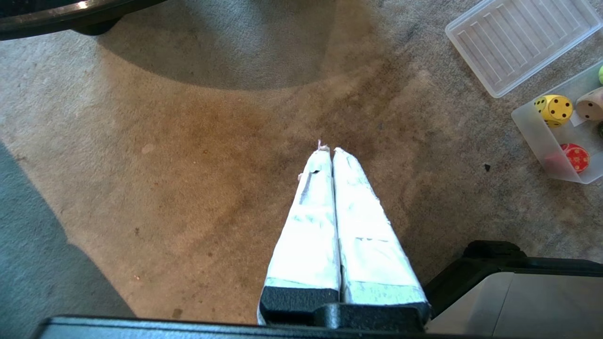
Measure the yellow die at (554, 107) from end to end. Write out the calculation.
Physical size ≈ 6.3 cm
Opposite edges: (548, 95), (563, 124)
Size in the image = √((563 − 548)² + (124 − 95)²) = 33 px
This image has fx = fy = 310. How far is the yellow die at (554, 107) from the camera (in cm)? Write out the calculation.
Depth = focal length × physical size ÷ size in the image = 310 × 6.3 ÷ 33 = 59.2 cm
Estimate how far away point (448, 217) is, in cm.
62.7
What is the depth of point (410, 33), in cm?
64.3
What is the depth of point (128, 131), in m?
0.65
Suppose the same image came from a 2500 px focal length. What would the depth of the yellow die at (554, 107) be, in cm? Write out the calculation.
Depth = focal length × physical size ÷ size in the image = 2500 × 6.3 ÷ 33 = 477.3 cm
